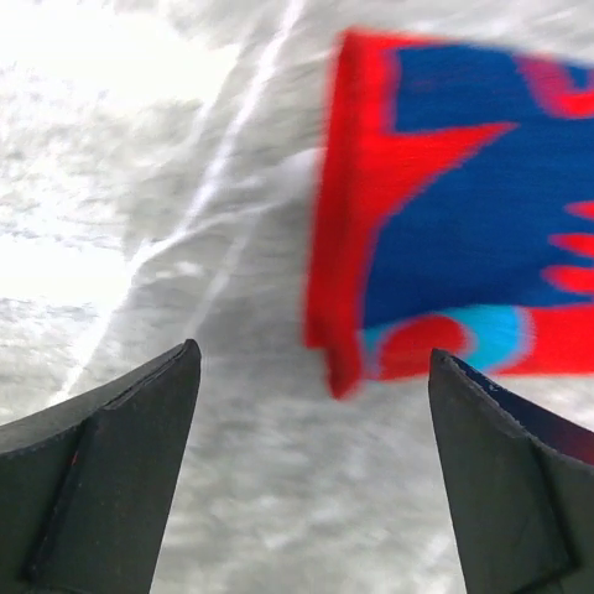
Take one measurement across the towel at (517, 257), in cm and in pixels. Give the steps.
Actual span ≈ 13.0 cm
Opposite edges: (517, 53), (517, 374)
Apparent span = 374 - 53 = 321 px
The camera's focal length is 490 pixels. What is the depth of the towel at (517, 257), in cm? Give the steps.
Distance = focal length * actual span / apparent span = 490 * 13.0 / 321 = 19.8 cm
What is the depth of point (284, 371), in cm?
20.3
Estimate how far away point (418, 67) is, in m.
0.18
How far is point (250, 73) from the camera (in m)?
0.17
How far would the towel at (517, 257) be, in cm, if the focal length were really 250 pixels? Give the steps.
Distance = focal length * actual span / apparent span = 250 * 13.0 / 321 = 10.1 cm
